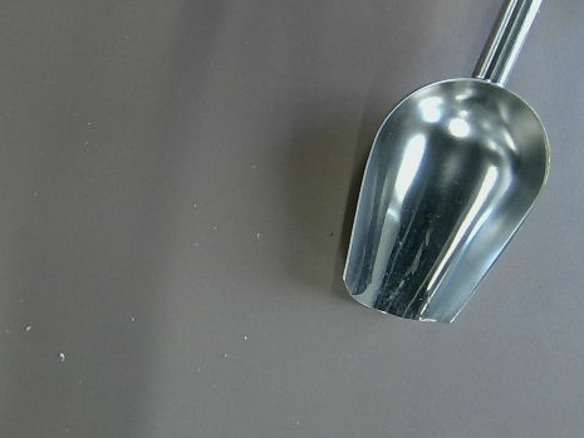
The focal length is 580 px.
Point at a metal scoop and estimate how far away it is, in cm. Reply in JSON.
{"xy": [457, 165], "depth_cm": 33.4}
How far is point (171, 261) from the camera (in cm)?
35.9
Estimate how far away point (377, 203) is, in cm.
33.7
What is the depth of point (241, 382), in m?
0.358
